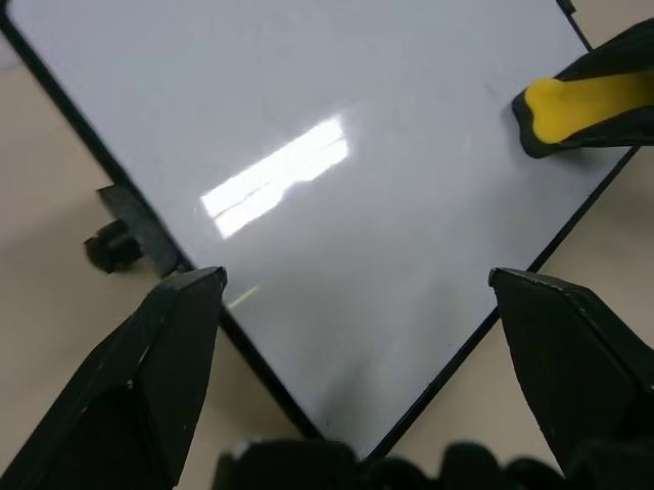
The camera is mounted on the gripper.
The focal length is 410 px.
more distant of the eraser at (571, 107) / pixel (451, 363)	eraser at (571, 107)
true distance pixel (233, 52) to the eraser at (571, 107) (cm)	14.2
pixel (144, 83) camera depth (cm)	11.9
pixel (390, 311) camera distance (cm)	13.8
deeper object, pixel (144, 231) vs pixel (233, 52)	pixel (233, 52)
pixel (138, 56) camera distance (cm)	11.9
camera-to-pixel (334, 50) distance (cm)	14.8
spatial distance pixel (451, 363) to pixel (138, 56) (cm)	14.3
